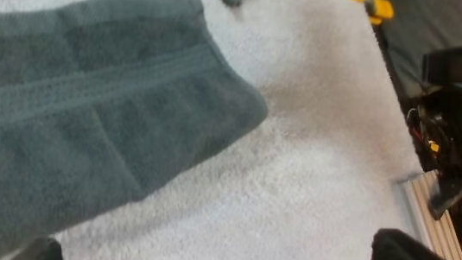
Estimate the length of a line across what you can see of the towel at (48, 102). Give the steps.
True size ≈ 13.7 cm
Edge pixels: (12, 13), (95, 215)
Apparent size = √((95 − 12)² + (215 − 13)²) = 218 px
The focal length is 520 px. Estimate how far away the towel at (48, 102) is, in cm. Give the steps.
Distance = focal length × true size / apparent size = 520 × 13.7 / 218 = 32.7 cm
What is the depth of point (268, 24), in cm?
52.0
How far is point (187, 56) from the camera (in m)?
0.426
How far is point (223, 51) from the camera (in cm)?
46.1
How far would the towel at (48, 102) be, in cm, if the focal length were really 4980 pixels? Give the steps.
Distance = focal length × true size / apparent size = 4980 × 13.7 / 218 = 313.0 cm
